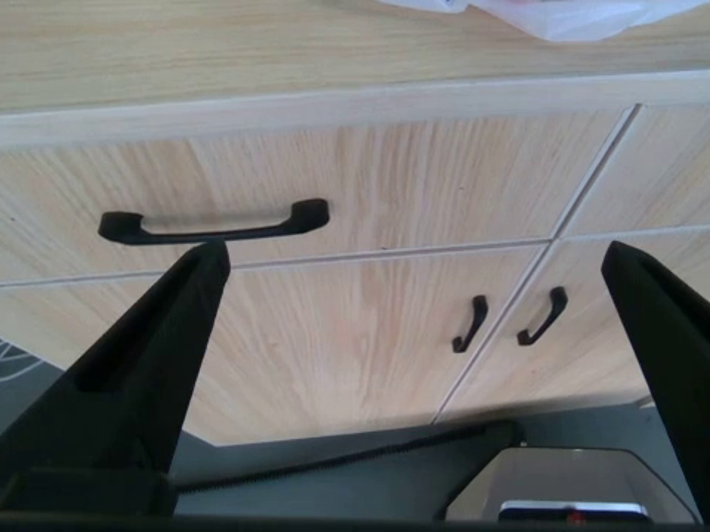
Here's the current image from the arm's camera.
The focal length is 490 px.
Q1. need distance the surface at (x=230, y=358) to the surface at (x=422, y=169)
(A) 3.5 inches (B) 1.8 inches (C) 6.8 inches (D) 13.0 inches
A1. D

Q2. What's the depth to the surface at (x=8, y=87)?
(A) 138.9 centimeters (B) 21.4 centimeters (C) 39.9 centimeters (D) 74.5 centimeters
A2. B

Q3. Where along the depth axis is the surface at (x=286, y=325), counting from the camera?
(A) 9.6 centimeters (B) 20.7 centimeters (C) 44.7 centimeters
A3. C

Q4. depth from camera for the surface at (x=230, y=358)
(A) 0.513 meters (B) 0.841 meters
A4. A

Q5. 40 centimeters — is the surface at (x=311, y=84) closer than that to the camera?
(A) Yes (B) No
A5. A

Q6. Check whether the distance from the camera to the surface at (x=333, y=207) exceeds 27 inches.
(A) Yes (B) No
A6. B

